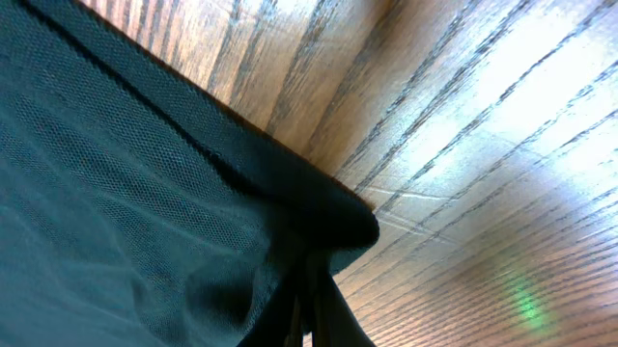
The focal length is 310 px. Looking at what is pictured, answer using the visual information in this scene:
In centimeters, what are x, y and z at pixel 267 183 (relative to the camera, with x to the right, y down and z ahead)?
(-1.1, 0.3, 9.4)

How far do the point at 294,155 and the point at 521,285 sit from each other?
9.0 cm

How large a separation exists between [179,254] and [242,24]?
0.094m

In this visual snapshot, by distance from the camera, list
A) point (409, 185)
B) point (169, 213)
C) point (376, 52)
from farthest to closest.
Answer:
point (169, 213) → point (409, 185) → point (376, 52)

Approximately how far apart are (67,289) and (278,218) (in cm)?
14.2

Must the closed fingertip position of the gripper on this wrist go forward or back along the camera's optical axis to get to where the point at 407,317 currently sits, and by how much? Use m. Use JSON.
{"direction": "forward", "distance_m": 0.036}

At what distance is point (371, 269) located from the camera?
4.47 inches

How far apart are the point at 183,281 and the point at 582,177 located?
0.143 meters

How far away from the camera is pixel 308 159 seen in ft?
0.284

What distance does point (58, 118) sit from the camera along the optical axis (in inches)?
3.48

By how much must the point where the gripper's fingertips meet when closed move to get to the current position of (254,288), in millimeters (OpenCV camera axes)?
(-20, 11, 29)

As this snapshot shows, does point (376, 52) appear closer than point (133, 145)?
Yes

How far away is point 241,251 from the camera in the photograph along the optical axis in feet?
0.374

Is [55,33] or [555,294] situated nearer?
[55,33]

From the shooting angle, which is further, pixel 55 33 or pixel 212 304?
pixel 212 304

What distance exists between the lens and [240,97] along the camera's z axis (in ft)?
0.255

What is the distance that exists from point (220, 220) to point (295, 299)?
44 millimetres

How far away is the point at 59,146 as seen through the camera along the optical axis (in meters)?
0.095

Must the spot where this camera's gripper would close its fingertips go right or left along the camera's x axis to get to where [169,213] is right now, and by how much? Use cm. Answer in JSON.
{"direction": "left", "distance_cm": 4.7}

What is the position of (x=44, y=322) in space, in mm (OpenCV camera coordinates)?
(-172, 99, 204)

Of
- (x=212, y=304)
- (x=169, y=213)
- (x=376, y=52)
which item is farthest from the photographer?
(x=212, y=304)

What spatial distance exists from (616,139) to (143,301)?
18.4 centimetres

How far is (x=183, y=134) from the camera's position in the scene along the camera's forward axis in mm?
87

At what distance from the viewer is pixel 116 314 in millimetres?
174

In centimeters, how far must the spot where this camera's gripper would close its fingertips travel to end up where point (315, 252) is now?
1.3

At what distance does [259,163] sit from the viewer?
0.292 feet

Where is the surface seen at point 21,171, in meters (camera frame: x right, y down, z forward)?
(-0.098, 0.000, 0.107)
